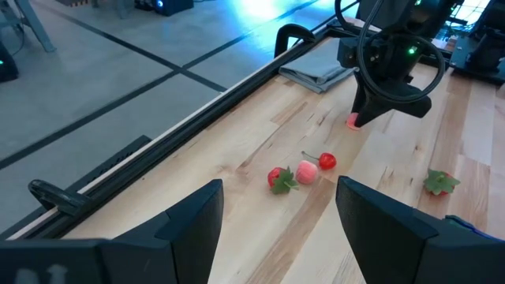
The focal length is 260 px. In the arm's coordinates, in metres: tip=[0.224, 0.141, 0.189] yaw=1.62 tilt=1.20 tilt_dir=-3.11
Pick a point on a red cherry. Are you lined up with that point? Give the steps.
Red cherry: at (327, 161)
Spot straight below the gripper: below the picture
Offset right in the picture ≈ 0.099 m
Offset up in the picture ≈ 0.188 m
Picture right, in the arm's axes = (cos(yaw), sin(yaw)) = (cos(1.62), sin(1.62)) = (-0.049, 0.999)
Picture up, in the arm's axes = (-sin(yaw), cos(yaw)) = (-0.999, -0.049)
Move = offset right × picture right + offset up × picture up = 0.099 × (-0.049, 0.999) + 0.188 × (-0.999, -0.049) = (-0.193, 0.090) m
New position = tip + move = (0.224, 0.141) + (-0.193, 0.090) = (0.031, 0.231) m
Length of the move = √((-0.193)² + 0.090²) = 0.213 m
Lined up (within 0.02 m)? 0.213 ≥ 0.02, so no
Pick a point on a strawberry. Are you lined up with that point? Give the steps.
Strawberry: at (278, 177)
Spot straight below the gripper: below the picture
Offset right in the picture ≈ 0.026 m
Offset up in the picture ≈ 0.148 m
Picture right, in the arm's axes = (cos(yaw), sin(yaw)) = (cos(1.62), sin(1.62)) = (-0.049, 0.999)
Picture up, in the arm's axes = (-sin(yaw), cos(yaw)) = (-0.999, -0.049)
Move = offset right × picture right + offset up × picture up = 0.026 × (-0.049, 0.999) + 0.148 × (-0.999, -0.049) = (-0.149, 0.019) m
New position = tip + move = (0.224, 0.141) + (-0.149, 0.019) = (0.075, 0.160) m
Length of the move = √((-0.149)² + 0.019²) = 0.150 m
Lined up (within 0.02 m)? 0.150 ≥ 0.02, so no
